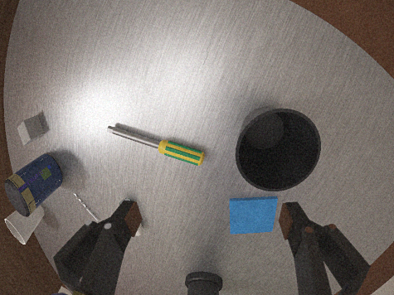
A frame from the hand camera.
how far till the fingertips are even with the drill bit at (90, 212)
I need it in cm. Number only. 13.1
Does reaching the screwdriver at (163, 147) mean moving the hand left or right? left
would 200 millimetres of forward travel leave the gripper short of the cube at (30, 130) No.
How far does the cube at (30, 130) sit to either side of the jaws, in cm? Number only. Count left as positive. 32.2
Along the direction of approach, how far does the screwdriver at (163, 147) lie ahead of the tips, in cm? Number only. 11.7
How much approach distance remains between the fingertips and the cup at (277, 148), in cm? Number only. 12.2
